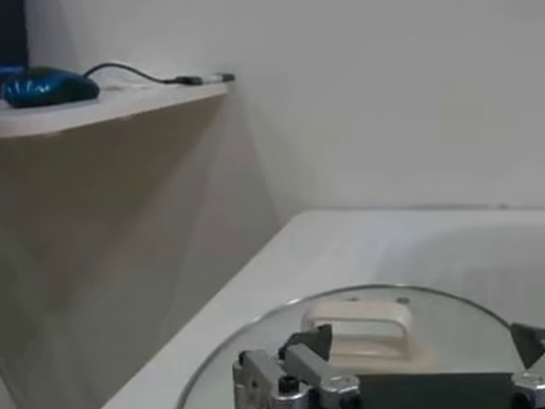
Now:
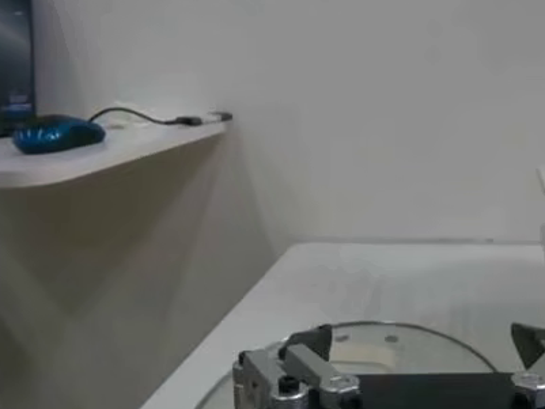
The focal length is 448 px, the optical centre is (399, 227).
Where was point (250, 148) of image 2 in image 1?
[253, 111]
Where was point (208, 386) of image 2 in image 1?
[208, 351]
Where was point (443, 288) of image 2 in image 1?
[456, 253]
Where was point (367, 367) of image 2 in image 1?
[377, 324]
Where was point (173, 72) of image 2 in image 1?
[171, 31]
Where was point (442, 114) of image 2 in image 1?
[454, 71]
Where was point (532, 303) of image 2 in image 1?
out of view
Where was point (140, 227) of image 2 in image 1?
[142, 196]
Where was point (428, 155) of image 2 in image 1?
[440, 116]
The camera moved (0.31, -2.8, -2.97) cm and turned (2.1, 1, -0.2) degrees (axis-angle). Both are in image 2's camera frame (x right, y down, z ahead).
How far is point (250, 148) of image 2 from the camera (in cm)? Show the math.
Match in image 1: (253, 111)
Lens distortion: small
With the camera's turn undone = (253, 111) rotated by (-2.1, -1, 0.2) degrees = (246, 127)
Parallax in y = 127 - 148 = -21 px
Pixels from centre = 127 - 227 = -100 px
Depth = (focal length * move down - pixels from centre * move ahead) / parallax = (448 * (-2.8) - (-100) * (-2.97)) / (-21) = (-1254.4 - 297) / (-21) = -1551.4 / (-21) = 73.9 cm
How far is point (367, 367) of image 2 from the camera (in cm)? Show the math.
Match in image 1: (377, 324)
Lens distortion: small
With the camera's turn undone = (377, 324) rotated by (-2.1, -1, 0.2) degrees = (369, 341)
Parallax in y = 341 - 367 = -26 px
Pixels from centre = 341 - 227 = 114 px
Depth = (focal length * move down - pixels from centre * move ahead) / parallax = (448 * (-2.8) - 114 * (-2.97)) / (-26) = (-1254.4 - (-338.58)) / (-26) = -915.82 / (-26) = 35.2 cm
